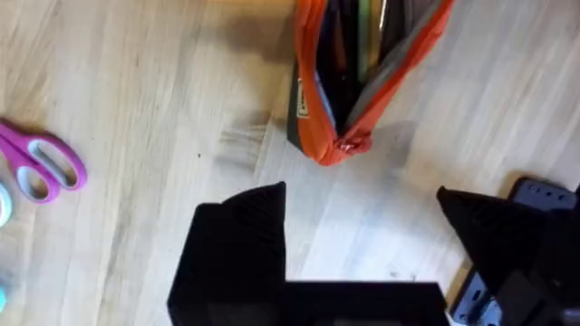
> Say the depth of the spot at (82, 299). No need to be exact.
Its depth is about 43 centimeters.
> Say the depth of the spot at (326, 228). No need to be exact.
Its depth is about 40 centimeters.
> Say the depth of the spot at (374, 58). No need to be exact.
Its depth is about 31 centimeters.
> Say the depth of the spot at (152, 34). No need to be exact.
Its depth is about 34 centimeters.
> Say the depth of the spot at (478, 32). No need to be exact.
Its depth is about 34 centimeters.
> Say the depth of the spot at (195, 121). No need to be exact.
Its depth is about 36 centimeters.
